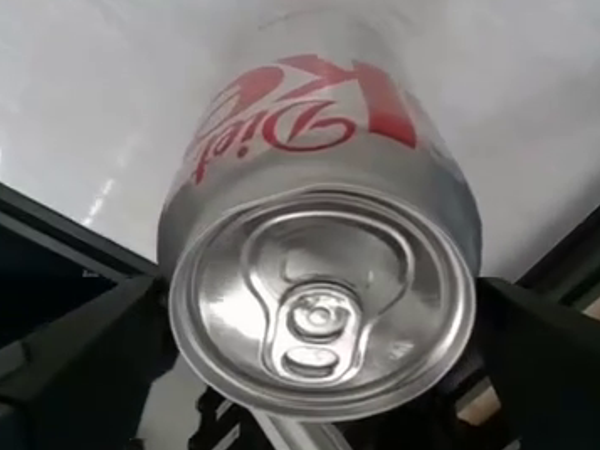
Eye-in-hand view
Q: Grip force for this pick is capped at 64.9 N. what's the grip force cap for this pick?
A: The grip force cap is 64.9 N.
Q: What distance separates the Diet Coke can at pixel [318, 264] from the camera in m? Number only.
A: 0.096
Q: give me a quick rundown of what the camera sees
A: A Diet Coke can fills the middle of the view, with its lid and pull tab facing the camera and the tab still closed. Dark gripper-like parts sit on either side of it, and there's a pale, glossy surface behind.
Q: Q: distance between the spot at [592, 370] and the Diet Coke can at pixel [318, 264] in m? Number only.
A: 0.043
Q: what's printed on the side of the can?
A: Red lettering, including the word "Diet"
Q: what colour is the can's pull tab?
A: Silver
